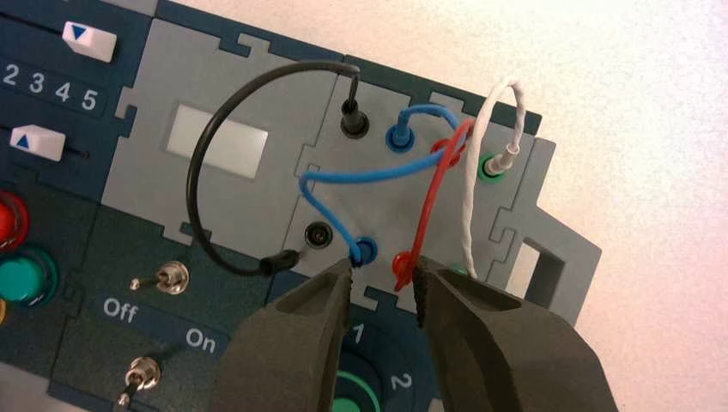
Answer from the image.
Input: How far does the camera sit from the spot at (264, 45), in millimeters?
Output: About 182 millimeters
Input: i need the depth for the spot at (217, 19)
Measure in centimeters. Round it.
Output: About 18 centimeters
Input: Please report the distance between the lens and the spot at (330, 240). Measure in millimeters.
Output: About 182 millimeters
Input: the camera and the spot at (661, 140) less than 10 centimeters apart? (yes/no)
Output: No
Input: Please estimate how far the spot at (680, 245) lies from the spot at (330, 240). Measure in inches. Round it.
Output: About 10 inches
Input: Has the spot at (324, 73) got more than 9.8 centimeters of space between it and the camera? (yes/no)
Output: Yes
